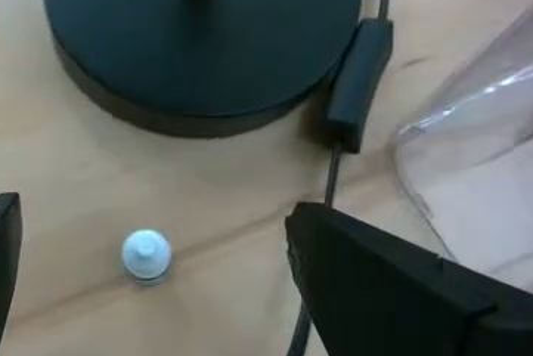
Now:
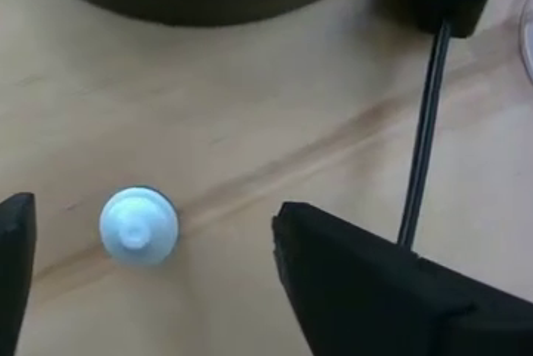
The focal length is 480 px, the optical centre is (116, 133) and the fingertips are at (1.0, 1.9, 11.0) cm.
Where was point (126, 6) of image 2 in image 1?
[143, 122]
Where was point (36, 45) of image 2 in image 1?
[83, 143]
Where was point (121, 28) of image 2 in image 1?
[140, 136]
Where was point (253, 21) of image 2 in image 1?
[223, 136]
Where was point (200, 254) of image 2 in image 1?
[186, 287]
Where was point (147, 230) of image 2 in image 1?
[154, 248]
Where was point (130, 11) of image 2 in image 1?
[145, 125]
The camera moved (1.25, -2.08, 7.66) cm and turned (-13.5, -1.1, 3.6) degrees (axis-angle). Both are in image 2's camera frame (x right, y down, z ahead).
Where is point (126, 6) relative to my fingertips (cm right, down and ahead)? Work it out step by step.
In image 1: (143, 122)
Lens distortion: small
With the camera's turn undone = (143, 122) rotated by (13.5, 1.1, -3.6) degrees = (149, 4)
Disparity in x = 149 - 126 = 23 px
Pixels from centre = 149 - 116 = 33 px
Depth = (focal length * move right - pixels from centre * move ahead) / disparity = (480 * 1.25 - 33 * 7.66) / 23 = (600 - 252.78) / 23 = 347.22 / 23 = 15.1 cm
Right of the camera = (x - centre x) * depth / focal length = (126 - 116) * 15.1 / 480 = 0.3 cm
Down from the camera = (y - centre y) * depth / focal length = (6 - 133) * 15.1 / 480 = -4.0 cm
From the fingertips = (right, down, depth) - fingertips = (0.3, -4.0, 15.1) - (1.0, 1.9, 11.0) = (-0.7, -5.9, 4.1) cm
If I closed now, would that point be between the fingertips? no
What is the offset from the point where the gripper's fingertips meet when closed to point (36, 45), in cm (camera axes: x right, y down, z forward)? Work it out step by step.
In image 1: (83, 143)
Lens distortion: small
With the camera's turn undone = (83, 143) rotated by (13.5, 1.1, -3.6) degrees = (89, 30)
Disparity in x = 89 - 36 = 53 px
Pixels from centre = 89 - 116 = -27 px
Depth = (focal length * move right - pixels from centre * move ahead) / disparity = (480 * 1.25 - (-27) * 7.66) / 53 = (600 - (-206.82)) / 53 = 806.82 / 53 = 15.2 cm
Right of the camera = (x - centre x) * depth / focal length = (36 - 116) * 15.2 / 480 = -2.5 cm
Down from the camera = (y - centre y) * depth / focal length = (45 - 133) * 15.2 / 480 = -2.8 cm
From the fingertips = (right, down, depth) - fingertips = (-2.5, -2.8, 15.2) - (1.0, 1.9, 11.0) = (-3.5, -4.7, 4.2) cm
If I closed now, would that point be between the fingertips? no
